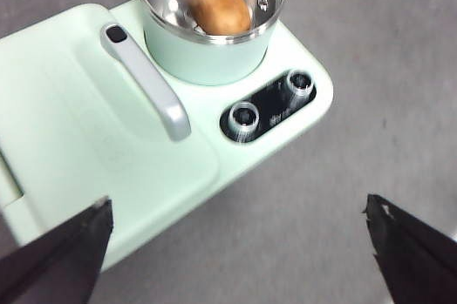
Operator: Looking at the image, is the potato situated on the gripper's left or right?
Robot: Left
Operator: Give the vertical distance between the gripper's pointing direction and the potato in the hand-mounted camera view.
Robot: 0.031 meters up
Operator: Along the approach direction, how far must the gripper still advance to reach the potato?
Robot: 0.321 meters
